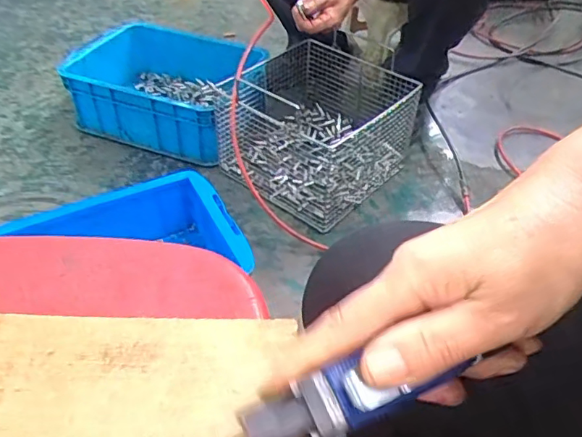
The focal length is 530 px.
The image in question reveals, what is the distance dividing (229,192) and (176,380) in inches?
34.87

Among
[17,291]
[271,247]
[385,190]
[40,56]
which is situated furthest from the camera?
[40,56]

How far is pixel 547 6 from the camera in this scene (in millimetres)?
1807

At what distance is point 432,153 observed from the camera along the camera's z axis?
4.063ft

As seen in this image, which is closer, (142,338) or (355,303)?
(355,303)

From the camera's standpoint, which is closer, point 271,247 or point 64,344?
point 64,344

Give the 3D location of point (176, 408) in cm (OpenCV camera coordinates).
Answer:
(-5.2, 8.6, 23.8)

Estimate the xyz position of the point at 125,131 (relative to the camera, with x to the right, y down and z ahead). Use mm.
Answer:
(-384, -202, 1220)

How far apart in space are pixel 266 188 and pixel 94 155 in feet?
1.46

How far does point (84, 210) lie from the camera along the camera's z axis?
89.8 cm

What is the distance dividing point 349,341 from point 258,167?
0.94 m

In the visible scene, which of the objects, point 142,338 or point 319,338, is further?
point 142,338

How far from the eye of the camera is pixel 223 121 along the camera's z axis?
1.08 m

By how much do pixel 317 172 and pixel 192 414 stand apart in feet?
3.07

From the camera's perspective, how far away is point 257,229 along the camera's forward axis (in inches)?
41.02

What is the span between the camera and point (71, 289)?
292mm

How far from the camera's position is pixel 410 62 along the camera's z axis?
1147 mm

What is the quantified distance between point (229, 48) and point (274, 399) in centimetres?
119.7

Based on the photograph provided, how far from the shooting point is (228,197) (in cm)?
111.0

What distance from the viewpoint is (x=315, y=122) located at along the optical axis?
49.95 inches

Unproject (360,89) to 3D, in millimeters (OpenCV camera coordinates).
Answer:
(162, -302, 1230)

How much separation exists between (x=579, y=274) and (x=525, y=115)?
1293 millimetres

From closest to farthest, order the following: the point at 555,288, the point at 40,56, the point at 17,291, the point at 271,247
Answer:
the point at 555,288
the point at 17,291
the point at 271,247
the point at 40,56
